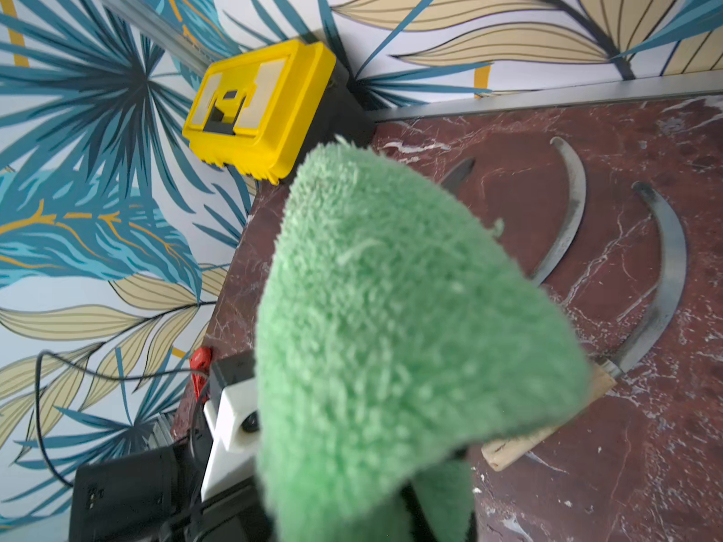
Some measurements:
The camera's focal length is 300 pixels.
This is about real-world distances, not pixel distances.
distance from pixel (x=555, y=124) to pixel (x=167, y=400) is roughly 92 centimetres
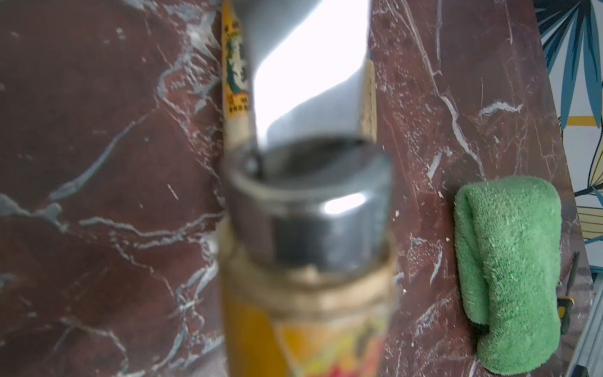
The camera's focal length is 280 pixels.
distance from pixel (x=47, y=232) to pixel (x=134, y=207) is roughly 3 centimetres
